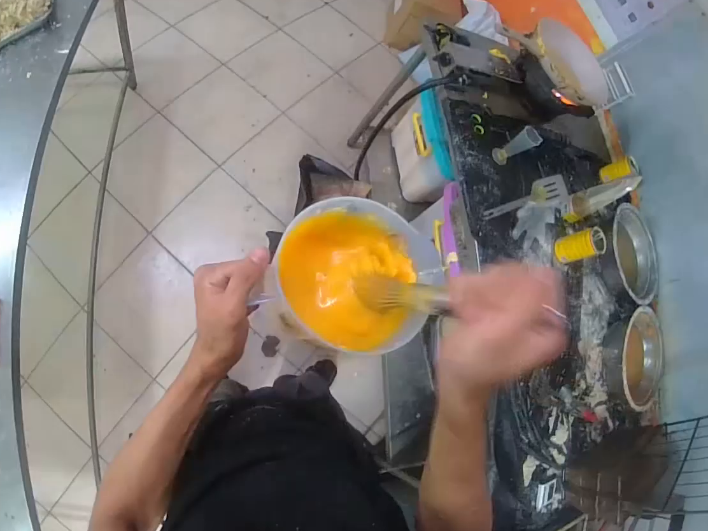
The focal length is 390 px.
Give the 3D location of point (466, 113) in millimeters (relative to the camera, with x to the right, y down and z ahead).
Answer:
(298, -398, 945)

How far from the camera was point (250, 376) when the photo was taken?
144.5cm

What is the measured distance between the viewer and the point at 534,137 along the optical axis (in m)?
0.84

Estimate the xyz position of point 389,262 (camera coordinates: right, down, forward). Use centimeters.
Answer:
(3.8, -0.4, 42.2)

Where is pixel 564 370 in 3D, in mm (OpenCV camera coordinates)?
(561, 265, 902)

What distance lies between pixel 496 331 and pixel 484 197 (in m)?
0.72

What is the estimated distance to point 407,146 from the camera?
4.746 ft

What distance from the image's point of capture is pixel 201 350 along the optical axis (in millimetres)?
329

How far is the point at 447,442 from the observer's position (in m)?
0.30

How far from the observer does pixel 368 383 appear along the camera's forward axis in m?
1.49

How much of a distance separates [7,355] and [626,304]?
5.232 feet

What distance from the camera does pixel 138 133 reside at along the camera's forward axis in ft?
4.42

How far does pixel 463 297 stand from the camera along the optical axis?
0.941 ft

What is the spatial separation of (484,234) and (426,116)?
1.884 feet

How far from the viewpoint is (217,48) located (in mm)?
1522

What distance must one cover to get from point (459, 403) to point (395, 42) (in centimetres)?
216.8

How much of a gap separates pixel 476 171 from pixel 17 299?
1041mm

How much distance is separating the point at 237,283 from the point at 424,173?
1.16 meters
